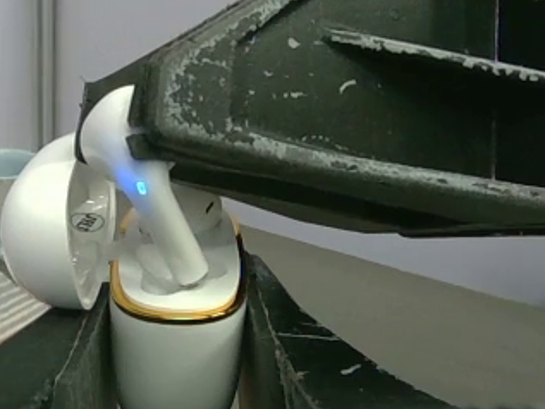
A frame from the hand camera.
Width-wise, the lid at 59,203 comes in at 2 centimeters.
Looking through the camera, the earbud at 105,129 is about 10 centimeters away.
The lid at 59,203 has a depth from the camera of 11 centimeters.
